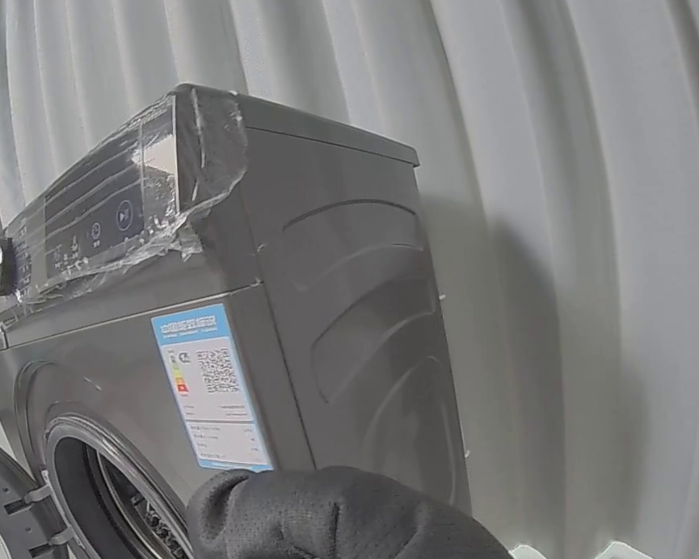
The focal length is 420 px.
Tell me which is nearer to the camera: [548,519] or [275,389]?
[275,389]

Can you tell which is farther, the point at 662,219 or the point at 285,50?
the point at 285,50

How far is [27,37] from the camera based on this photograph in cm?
108.7

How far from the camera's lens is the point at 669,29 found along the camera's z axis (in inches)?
18.54

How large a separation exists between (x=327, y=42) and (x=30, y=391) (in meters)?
0.761

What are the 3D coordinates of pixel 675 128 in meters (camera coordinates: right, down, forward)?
(0.468, -0.235, 0.508)

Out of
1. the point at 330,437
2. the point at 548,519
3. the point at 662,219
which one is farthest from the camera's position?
the point at 548,519

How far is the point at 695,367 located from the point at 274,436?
0.663 meters

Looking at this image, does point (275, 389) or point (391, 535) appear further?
point (275, 389)

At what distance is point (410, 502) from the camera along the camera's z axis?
0.082 meters

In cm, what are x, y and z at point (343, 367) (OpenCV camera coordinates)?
(-0.5, 6.6, 31.4)

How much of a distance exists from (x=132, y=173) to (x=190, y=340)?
11.0 centimetres

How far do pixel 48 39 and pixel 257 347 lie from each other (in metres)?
1.415

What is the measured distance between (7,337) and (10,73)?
1.302 meters

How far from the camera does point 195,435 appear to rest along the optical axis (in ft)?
0.859

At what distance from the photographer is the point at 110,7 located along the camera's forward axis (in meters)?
0.940

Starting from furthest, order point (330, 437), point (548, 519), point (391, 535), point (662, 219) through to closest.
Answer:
point (548, 519) → point (662, 219) → point (330, 437) → point (391, 535)

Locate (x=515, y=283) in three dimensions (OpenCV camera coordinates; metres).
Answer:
(0.277, 0.003, 0.674)

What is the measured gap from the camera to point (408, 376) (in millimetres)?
426

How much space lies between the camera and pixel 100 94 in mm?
981

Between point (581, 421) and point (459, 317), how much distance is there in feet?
0.894

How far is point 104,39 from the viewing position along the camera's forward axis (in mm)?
959

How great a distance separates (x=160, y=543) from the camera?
0.540 meters
